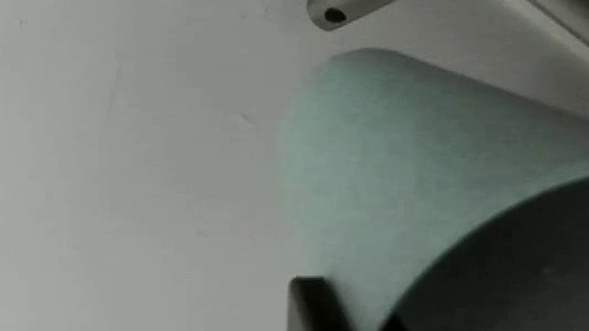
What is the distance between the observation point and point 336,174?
180mm

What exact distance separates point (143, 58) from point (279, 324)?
0.636ft

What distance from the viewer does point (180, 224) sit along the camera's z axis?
20.18 inches

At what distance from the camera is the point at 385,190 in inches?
6.33

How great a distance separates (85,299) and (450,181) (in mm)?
384

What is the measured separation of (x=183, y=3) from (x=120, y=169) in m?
0.115

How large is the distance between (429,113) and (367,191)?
0.023m

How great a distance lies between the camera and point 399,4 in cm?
57.0

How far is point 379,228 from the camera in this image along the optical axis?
15.5cm

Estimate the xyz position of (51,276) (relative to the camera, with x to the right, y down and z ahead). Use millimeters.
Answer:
(-151, 69, 485)

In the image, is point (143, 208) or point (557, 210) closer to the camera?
point (557, 210)

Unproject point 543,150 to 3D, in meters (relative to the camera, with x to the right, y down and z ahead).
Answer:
(0.043, -0.002, 0.151)

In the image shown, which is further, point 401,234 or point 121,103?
point 121,103

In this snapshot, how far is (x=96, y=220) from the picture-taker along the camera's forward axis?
1.632 feet

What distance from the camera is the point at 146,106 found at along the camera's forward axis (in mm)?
514

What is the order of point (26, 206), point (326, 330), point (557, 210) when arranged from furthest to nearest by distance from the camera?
point (26, 206) > point (557, 210) > point (326, 330)

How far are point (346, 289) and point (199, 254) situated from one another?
14.45 inches

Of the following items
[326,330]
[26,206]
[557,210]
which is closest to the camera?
[326,330]

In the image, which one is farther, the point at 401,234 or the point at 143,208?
the point at 143,208

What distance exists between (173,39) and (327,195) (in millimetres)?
365

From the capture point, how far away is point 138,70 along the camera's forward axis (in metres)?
0.514

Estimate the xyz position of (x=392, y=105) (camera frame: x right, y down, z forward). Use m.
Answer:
(0.021, -0.013, 0.186)

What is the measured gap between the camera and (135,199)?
50.6 cm
